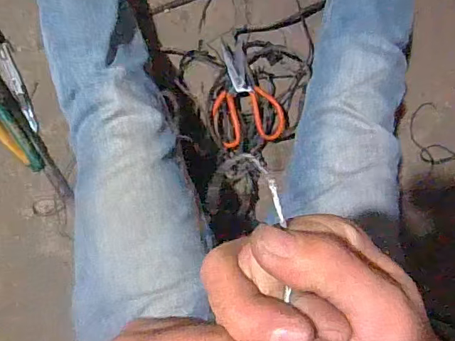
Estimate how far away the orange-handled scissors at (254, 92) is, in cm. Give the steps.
Edges: (238, 39), (238, 146)
True span across the line of sight ≈ 18.5 cm
Span in pixels = 146 − 39 = 107 px
Focal length ≈ 430 px
Depth = focal length × true span / span in pixels = 430 × 18.5 / 107 = 74.3 cm
